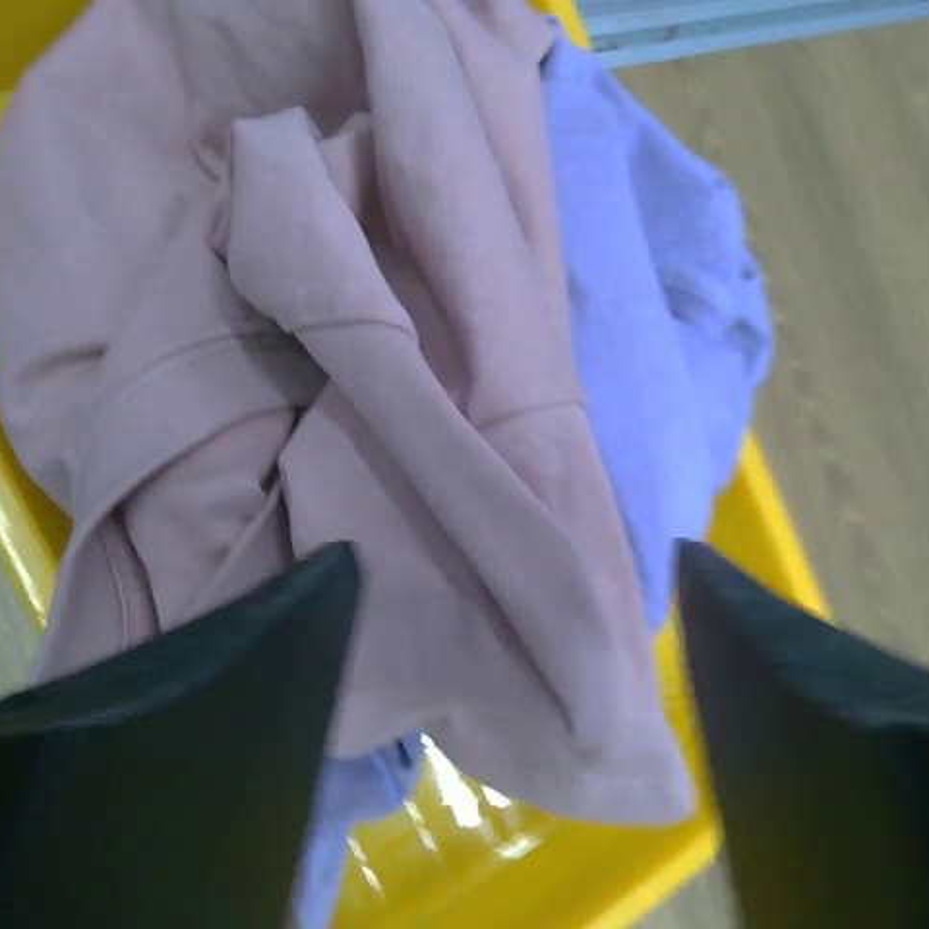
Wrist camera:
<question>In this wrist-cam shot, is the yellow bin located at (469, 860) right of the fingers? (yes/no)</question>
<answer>no</answer>
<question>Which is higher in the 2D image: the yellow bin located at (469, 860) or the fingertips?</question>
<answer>the fingertips</answer>
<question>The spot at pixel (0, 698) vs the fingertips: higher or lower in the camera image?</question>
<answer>lower</answer>
